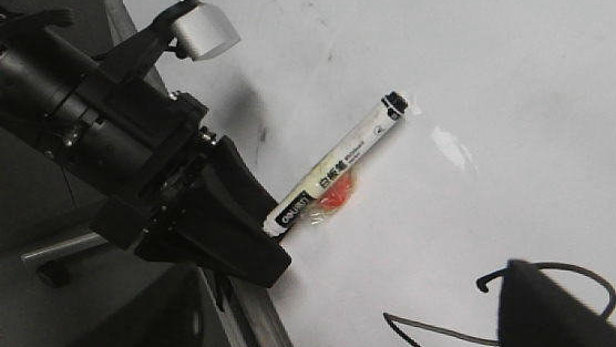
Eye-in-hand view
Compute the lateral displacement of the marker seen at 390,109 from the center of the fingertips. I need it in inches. Right 0.8 inches
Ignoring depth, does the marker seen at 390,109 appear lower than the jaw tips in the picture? No
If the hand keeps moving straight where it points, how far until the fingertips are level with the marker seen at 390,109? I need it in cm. 19.5 centimeters
